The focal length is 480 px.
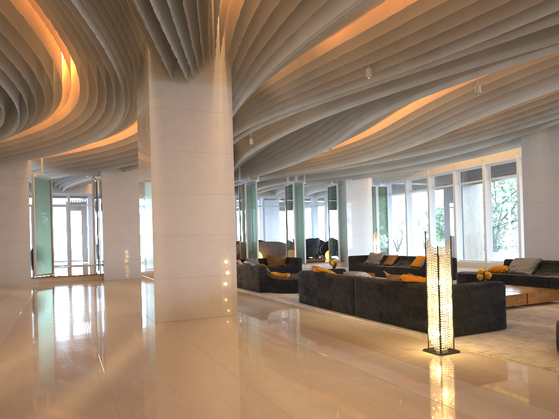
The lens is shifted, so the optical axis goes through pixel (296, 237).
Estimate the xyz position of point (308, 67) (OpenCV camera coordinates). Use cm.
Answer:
(19, -273, 779)

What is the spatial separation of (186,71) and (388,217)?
15.2m

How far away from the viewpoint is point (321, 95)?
322 inches

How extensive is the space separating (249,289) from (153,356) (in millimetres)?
6093

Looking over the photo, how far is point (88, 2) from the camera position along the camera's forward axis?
5.00 m

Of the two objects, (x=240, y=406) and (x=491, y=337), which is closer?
(x=240, y=406)

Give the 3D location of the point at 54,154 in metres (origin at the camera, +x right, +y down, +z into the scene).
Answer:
(-6.22, -2.14, 12.45)

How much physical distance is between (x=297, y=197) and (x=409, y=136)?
791 centimetres

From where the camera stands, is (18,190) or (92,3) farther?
(18,190)

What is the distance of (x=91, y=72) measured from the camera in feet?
31.3

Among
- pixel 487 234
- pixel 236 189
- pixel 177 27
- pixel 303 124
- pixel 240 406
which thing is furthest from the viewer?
pixel 236 189

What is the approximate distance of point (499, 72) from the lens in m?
8.35

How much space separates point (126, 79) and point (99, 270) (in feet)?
35.6

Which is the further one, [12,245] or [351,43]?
[12,245]

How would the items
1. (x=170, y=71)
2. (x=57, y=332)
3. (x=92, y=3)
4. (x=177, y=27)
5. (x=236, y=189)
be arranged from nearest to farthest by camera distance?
(x=92, y=3) < (x=177, y=27) < (x=57, y=332) < (x=170, y=71) < (x=236, y=189)

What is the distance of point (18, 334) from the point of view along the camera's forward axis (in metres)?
6.39

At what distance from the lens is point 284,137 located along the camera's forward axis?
1379cm

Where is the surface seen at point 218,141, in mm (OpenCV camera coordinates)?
(-1190, -1470, 7419)

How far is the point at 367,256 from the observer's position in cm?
1528

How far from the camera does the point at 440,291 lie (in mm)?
4679

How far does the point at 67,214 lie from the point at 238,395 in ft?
68.8

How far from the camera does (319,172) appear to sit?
17216 millimetres

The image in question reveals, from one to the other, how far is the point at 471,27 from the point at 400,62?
114 centimetres
